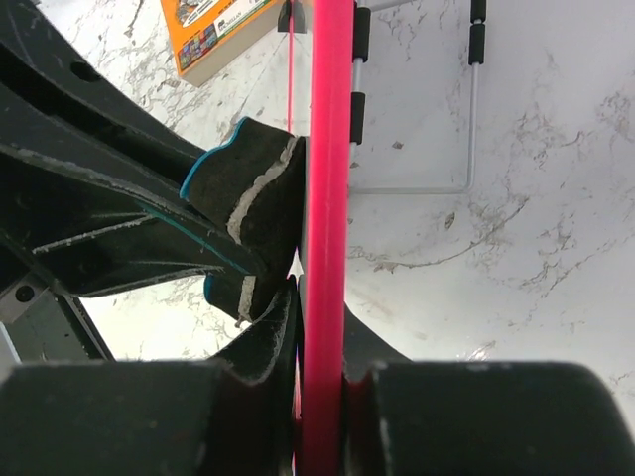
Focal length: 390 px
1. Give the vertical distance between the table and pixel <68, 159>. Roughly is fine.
24 centimeters
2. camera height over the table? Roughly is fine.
30 centimeters
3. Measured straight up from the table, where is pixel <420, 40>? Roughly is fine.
0 centimeters
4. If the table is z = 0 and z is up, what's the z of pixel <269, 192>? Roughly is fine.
22 centimeters
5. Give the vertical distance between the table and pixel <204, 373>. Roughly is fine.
27 centimeters
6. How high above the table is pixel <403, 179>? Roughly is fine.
0 centimeters
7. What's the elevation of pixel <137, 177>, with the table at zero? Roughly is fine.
23 centimeters
